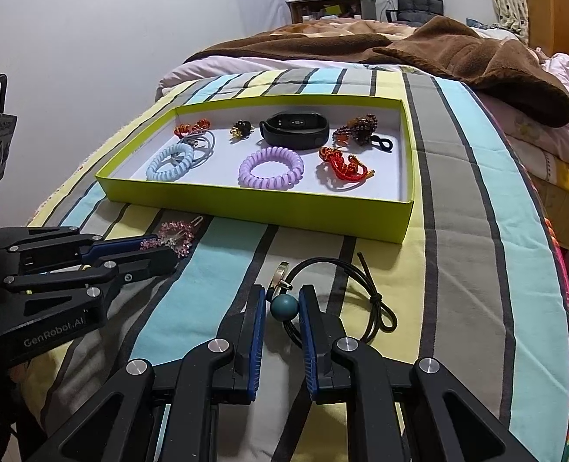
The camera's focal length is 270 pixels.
<question>Is the separation between the point at (412, 35) and the camera under 50 inches? True or false?</question>
<answer>true</answer>
<question>Give me the depth of the point at (196, 68). Give it in inches. Just the number.</question>
<answer>26.2</answer>
<question>Would the point at (378, 152) be more than 19 inches from the camera in this shot? True or false?</question>
<answer>false</answer>
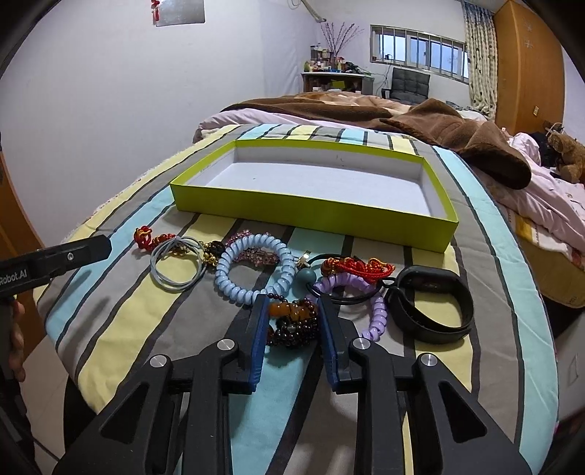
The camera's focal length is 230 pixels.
<question>Is the separation between the point at (209, 405) and the camera under 0.9 inches? True or false?</question>
<answer>false</answer>
<question>Give me the depth of the point at (208, 106). Give it in inches. Just the number.</question>
<answer>51.1</answer>
<question>Would the point at (288, 391) be more than 2.5 inches from the camera in this shot? True or false?</question>
<answer>true</answer>
